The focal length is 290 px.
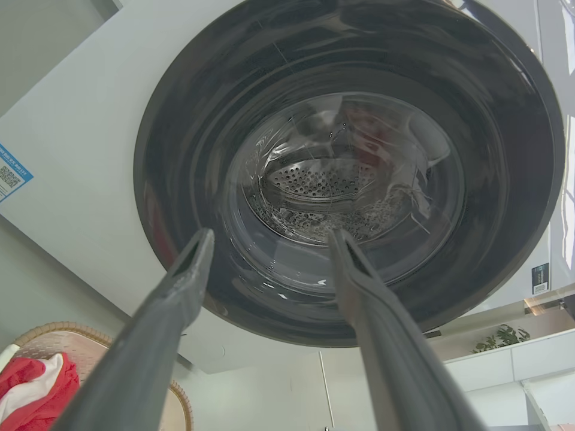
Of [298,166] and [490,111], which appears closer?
[490,111]

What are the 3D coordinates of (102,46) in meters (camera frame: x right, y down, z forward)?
(-0.191, -0.175, 0.290)

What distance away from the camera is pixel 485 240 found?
378mm

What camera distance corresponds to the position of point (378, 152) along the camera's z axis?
380 millimetres

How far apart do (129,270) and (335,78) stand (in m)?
0.415

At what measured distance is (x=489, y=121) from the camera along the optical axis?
29.7cm

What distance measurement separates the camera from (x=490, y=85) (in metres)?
0.275

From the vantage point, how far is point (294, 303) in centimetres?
47.4

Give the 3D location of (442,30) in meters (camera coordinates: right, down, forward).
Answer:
(0.130, -0.156, 0.253)

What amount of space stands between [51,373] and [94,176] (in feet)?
0.861

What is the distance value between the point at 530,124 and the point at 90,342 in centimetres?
55.6

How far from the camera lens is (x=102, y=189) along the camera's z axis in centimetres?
37.7

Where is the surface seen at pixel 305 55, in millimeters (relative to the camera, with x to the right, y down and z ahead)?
(17, -150, 280)

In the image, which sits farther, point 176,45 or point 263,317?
point 263,317

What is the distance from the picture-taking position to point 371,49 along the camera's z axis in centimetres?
27.4

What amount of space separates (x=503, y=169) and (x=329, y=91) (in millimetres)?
202

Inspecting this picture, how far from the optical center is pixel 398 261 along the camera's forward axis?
0.453 metres

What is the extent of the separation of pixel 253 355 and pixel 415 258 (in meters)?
0.376

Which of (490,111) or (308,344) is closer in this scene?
(490,111)

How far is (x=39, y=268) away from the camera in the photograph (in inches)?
17.75

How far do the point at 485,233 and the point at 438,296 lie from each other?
0.388 ft
